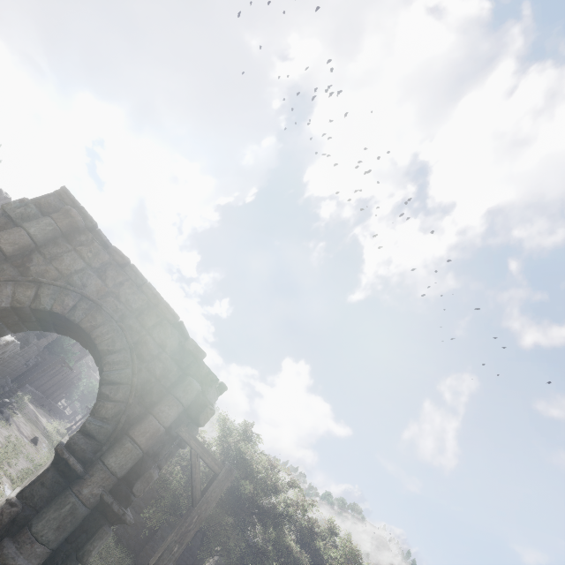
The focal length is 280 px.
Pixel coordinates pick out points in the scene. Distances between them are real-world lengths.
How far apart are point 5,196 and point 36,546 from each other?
25.8 metres

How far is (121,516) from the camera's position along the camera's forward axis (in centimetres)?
601

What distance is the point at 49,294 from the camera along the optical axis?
271 inches

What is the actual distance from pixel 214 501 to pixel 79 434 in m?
3.40

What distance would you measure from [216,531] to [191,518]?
11.7 metres

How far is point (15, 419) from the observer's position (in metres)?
20.5

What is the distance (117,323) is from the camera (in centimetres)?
741

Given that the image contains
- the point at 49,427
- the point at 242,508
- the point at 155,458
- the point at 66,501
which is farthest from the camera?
the point at 49,427

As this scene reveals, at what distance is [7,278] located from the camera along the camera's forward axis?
652 cm

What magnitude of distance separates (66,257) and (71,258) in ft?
0.31

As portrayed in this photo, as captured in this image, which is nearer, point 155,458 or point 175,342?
point 155,458

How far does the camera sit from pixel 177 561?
13945mm

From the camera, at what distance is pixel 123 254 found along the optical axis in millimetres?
8164

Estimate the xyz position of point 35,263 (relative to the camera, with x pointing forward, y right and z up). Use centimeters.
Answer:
(700, -612, 47)

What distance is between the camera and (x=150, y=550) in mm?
18891

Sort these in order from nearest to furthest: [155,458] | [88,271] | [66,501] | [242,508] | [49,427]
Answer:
[66,501] → [155,458] → [88,271] → [242,508] → [49,427]

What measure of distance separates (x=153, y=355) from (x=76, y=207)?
472cm

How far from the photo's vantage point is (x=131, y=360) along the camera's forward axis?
7.36m

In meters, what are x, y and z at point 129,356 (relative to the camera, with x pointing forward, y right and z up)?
(7.34, -3.98, -1.91)

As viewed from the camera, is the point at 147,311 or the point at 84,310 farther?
the point at 147,311

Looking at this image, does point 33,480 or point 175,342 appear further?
point 175,342

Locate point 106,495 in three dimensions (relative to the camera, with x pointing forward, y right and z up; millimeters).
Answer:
(5988, -3733, -4519)

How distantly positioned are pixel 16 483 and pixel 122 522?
7.78 m
